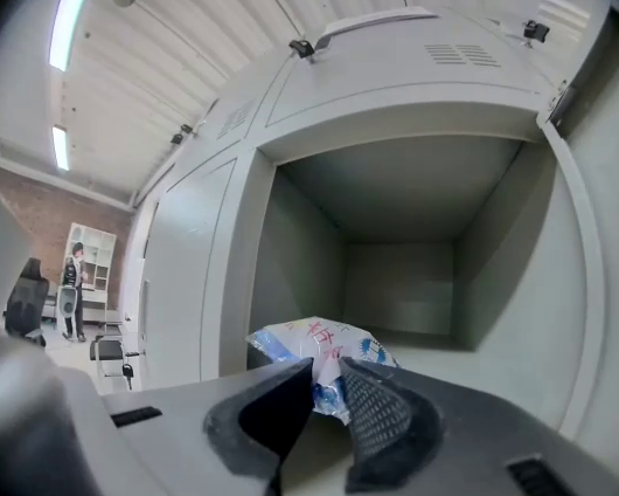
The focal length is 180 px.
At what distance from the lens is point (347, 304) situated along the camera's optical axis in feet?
1.563

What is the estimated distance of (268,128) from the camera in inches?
6.71

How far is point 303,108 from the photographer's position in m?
0.153

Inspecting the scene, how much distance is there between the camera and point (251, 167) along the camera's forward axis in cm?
16.3

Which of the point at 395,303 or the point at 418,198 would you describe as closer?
the point at 418,198

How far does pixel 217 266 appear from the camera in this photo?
14.6cm

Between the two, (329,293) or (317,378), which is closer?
(317,378)

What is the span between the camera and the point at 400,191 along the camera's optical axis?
0.215 m

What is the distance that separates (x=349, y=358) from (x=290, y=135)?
185mm

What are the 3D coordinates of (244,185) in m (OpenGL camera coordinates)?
(-0.059, 0.057, -0.157)

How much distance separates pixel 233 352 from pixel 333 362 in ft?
0.287

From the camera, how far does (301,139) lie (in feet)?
0.492

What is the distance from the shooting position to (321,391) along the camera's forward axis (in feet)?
0.302

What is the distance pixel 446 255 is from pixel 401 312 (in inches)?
7.58

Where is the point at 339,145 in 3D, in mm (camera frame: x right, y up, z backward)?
(24, 90, -144)

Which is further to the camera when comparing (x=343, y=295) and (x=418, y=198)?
(x=343, y=295)

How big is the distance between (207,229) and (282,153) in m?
0.105

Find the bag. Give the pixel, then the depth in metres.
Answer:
(319, 349), 0.112 metres
